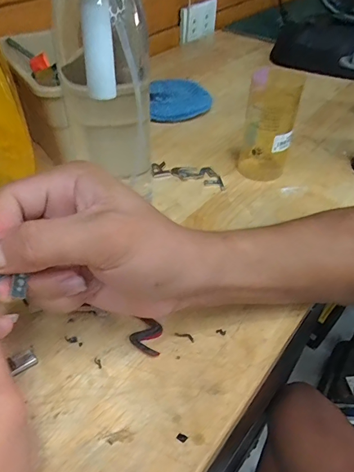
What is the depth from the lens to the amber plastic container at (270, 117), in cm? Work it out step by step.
Edges: (280, 68), (255, 180)
True span across the line of sight ≈ 12.0 cm
Span in pixels = √((280 − 255)² + (180 − 68)²) = 115 px
Focal length ≈ 380 px
Distance from the camera = focal length × true span ÷ span in pixels = 380 × 12.0 ÷ 115 = 39.7 cm
